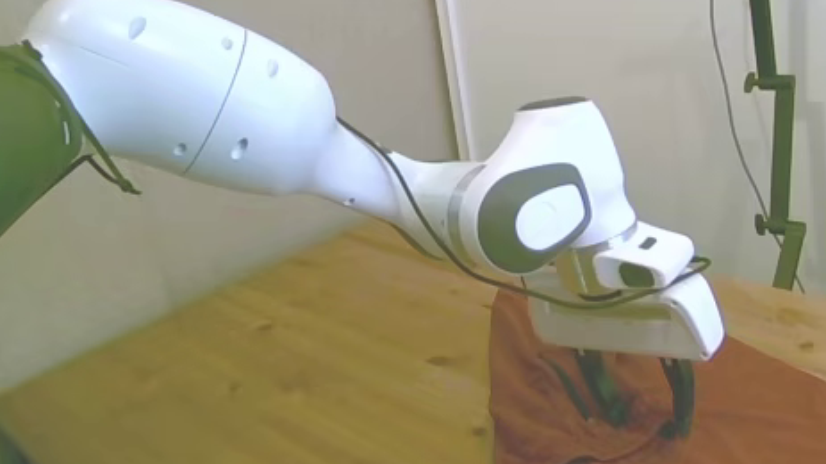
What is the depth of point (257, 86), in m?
0.45
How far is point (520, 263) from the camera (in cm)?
57.6
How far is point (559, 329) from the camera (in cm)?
72.4
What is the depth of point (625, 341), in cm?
67.3
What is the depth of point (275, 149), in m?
0.46
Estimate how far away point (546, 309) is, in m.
0.73
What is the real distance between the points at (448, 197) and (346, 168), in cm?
9.0
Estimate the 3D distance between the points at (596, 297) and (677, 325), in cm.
7.6
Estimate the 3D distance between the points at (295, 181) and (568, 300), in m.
0.33
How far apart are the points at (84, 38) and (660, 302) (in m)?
0.49
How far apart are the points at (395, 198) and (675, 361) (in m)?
0.30
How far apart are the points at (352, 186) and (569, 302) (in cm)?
25.0
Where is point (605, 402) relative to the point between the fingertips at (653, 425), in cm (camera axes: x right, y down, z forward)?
-4.6, -1.7, 1.6
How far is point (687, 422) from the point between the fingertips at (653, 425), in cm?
5.4
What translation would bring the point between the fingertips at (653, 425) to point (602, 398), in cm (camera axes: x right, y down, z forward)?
-4.9, -2.0, 1.7
